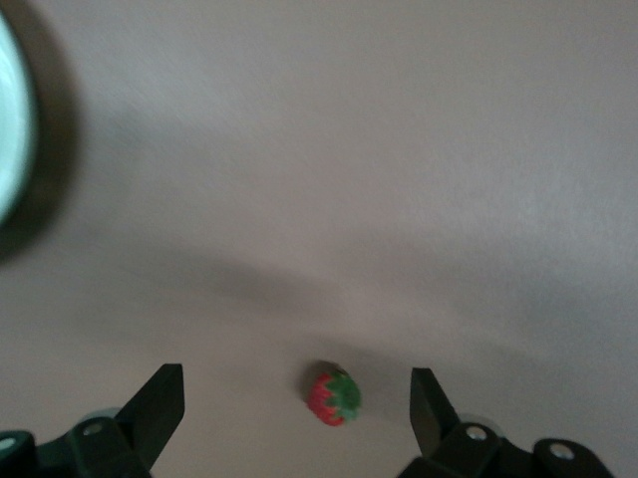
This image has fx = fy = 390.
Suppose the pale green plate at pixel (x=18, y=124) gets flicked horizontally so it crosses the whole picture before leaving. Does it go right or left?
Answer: right
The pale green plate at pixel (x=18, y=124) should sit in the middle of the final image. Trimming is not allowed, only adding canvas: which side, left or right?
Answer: left
